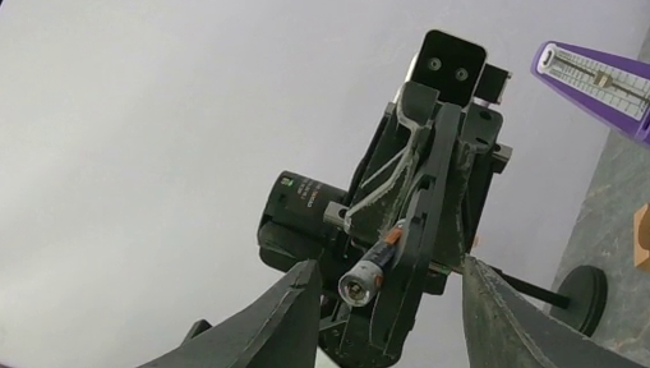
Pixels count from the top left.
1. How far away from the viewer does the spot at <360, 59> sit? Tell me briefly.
34.4 inches.
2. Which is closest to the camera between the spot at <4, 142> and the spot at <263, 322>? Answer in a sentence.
The spot at <263, 322> is closest.
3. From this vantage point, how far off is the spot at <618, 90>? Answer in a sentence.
It's 22.0 inches away.
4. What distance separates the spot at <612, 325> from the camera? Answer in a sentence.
Its depth is about 22.8 inches.
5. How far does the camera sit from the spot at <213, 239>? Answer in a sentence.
That's 33.9 inches.
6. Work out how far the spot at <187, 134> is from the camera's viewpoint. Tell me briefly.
34.5 inches or so.
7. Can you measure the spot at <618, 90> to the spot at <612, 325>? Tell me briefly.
Somewhere around 10.3 inches.
